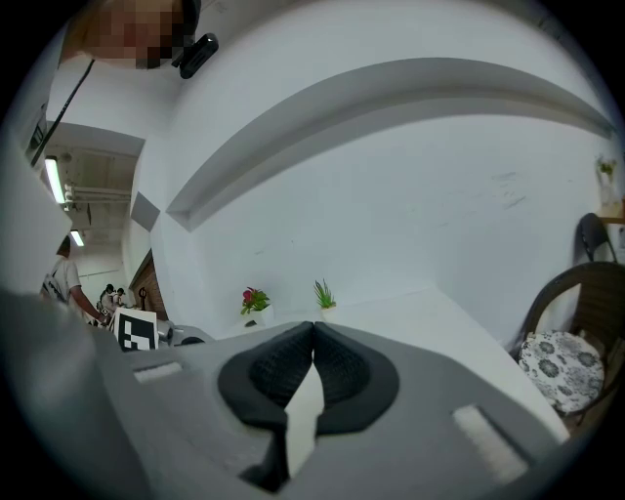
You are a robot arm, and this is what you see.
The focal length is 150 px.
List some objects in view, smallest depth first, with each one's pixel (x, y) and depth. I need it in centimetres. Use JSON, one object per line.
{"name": "white flower vase", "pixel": [327, 314], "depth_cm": 43.4}
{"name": "potted green plant", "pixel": [325, 300], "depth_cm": 45.1}
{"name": "white flower vase", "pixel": [265, 317], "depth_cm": 51.3}
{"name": "potted green plant", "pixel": [255, 303], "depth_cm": 52.4}

